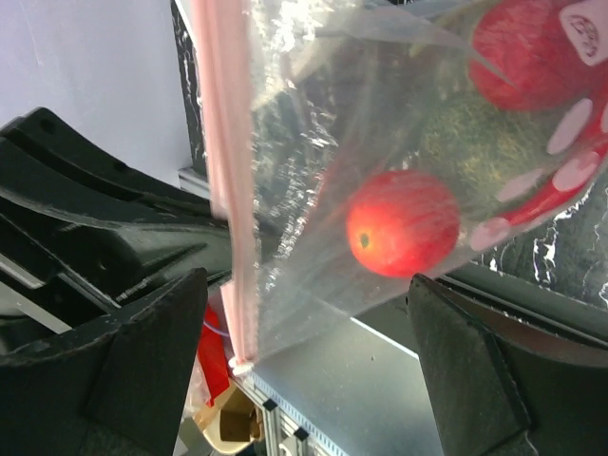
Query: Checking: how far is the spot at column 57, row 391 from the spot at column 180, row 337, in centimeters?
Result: 5.9cm
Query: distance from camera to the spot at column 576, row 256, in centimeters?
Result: 33.4cm
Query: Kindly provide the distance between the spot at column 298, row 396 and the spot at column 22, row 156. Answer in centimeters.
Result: 75.6cm
